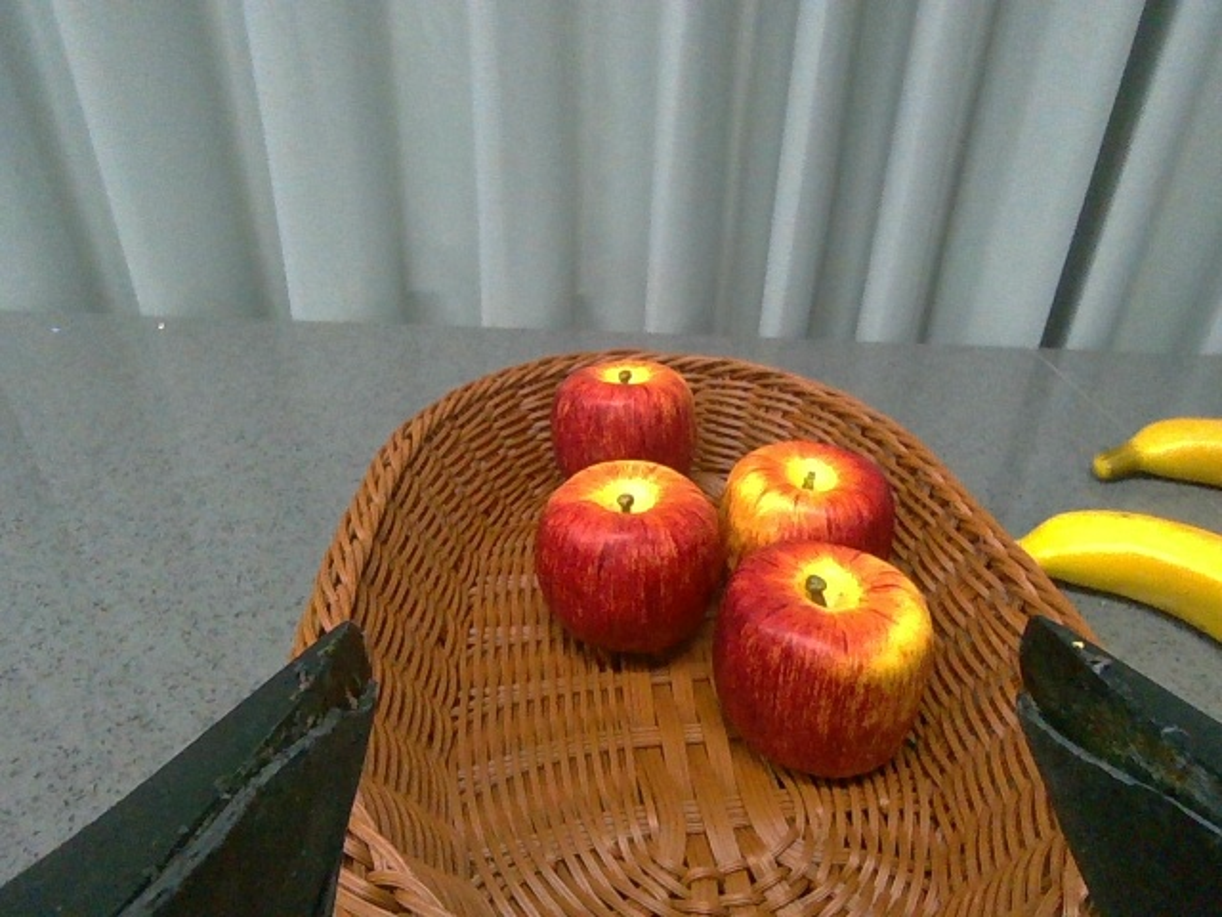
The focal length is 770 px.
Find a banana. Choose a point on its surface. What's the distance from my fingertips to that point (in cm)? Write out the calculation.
Where the fingertips would meet: at (677, 631), depth ≈ 10.2 cm
Banana: at (1156, 562), depth ≈ 33.5 cm
Ahead = object depth − fingertip depth = 33.5 − 10.2 = 23.3 cm
Right of the fingertips ≈ 23.3 cm
Down from the fingertips ≈ 2.0 cm
Distance = √(ahead² + right² + down²) = √(23.3² + 23.3² + 2.0²) = 33.0 cm
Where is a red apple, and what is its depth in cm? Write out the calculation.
Location: (621, 409)
Edges: (550, 418), (693, 415)
Size in pixels = √((693 − 550)² + (418 − 415)²) = 143 px
Real size ≈ 6.7 cm
Depth = focal length × real size / size in pixels = 770 × 6.7 / 143 = 36.1 cm
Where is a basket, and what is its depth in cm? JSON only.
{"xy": [548, 774], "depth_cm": 24.3}
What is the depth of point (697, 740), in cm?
25.9
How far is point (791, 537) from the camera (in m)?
0.276
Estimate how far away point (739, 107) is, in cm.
59.3
